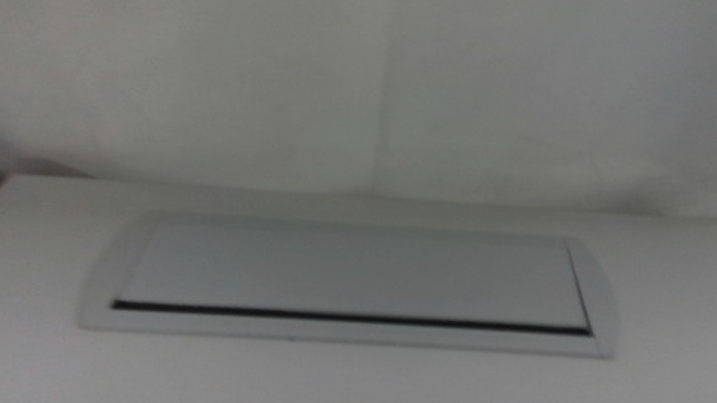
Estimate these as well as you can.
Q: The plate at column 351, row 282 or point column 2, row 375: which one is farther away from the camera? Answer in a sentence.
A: Of the plate at column 351, row 282 and point column 2, row 375, the more distant from the viewpoint is the plate at column 351, row 282.
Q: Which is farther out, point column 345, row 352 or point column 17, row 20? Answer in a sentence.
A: Comparing how far point column 345, row 352 and point column 17, row 20 are from the camera, the farther is point column 17, row 20.
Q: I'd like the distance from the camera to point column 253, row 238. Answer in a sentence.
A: Point column 253, row 238 has a depth from the camera of 47.2 cm.
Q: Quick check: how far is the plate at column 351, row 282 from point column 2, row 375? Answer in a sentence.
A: The direct distance between the plate at column 351, row 282 and point column 2, row 375 works out to 19.8 cm.
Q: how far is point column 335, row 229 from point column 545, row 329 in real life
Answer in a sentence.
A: The distance of point column 545, row 329 from point column 335, row 229 is about 16.1 cm.
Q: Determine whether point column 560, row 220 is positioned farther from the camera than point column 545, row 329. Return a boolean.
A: True
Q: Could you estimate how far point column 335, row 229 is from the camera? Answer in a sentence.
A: In camera coordinates, point column 335, row 229 has a depth of 47.7 cm.
